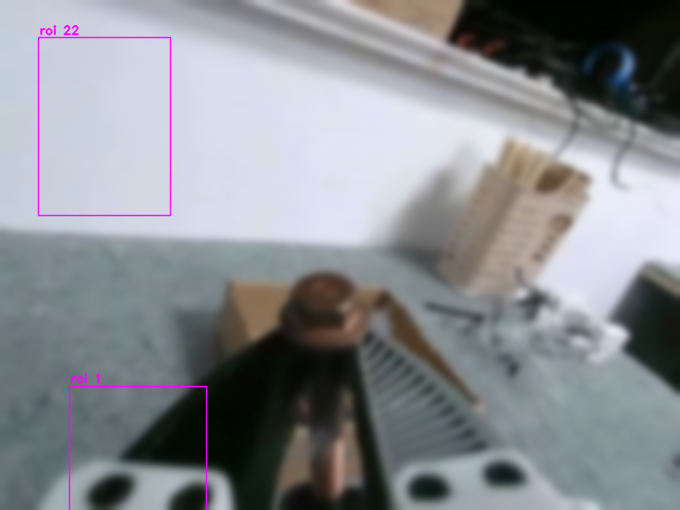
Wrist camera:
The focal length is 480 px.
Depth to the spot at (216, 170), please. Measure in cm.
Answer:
~48 centimeters
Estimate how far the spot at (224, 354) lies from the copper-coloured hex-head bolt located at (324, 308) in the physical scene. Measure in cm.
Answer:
~28 centimeters
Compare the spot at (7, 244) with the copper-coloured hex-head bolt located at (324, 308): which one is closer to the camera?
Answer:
The copper-coloured hex-head bolt located at (324, 308)
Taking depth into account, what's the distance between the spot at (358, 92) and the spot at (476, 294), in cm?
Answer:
~29 centimeters
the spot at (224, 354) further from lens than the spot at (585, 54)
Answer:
No
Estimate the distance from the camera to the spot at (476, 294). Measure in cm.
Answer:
~62 centimeters
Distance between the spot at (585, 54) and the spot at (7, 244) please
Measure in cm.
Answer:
~88 centimeters
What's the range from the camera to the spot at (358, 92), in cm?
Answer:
~52 centimeters
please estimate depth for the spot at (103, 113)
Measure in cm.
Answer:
~41 centimeters
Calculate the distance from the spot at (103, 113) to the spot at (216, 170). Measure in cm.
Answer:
~11 centimeters
